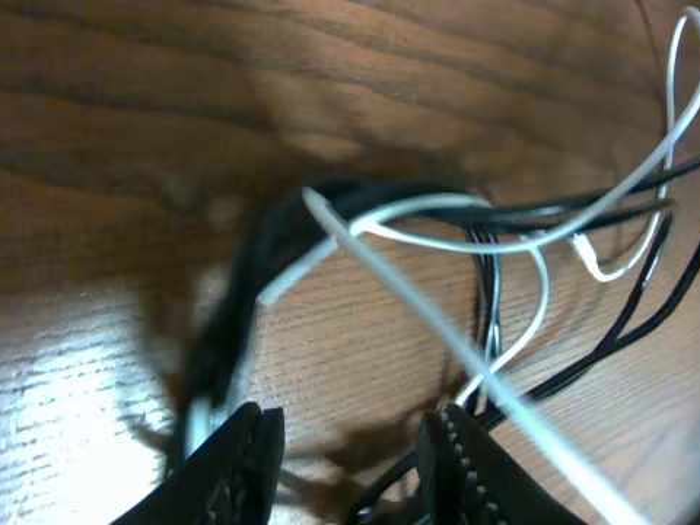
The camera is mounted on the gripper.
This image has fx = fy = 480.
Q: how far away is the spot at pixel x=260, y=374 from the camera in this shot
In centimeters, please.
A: 13.7 centimeters
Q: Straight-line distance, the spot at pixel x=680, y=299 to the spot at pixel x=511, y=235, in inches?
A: 6.8 inches
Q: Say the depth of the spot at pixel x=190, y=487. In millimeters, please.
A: 60 millimeters
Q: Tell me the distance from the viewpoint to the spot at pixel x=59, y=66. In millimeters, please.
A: 94 millimeters
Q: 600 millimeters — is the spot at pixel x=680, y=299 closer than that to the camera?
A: yes
